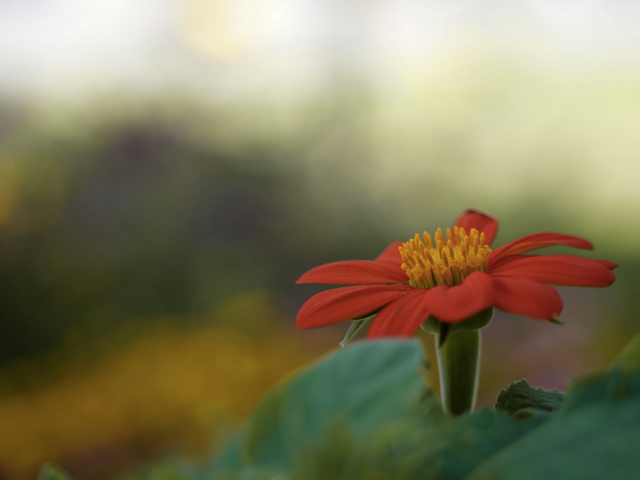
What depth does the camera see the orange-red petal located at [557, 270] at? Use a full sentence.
In this image, the depth of the orange-red petal located at [557, 270] is roughly 205 mm.

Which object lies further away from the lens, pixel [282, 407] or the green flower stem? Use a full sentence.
Measured from the camera, the farther of pixel [282, 407] and the green flower stem is the green flower stem.

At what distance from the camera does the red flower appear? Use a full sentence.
The red flower appears at a camera distance of 227 mm.

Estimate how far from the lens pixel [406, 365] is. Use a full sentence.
Pixel [406, 365] appears at a camera distance of 150 mm.

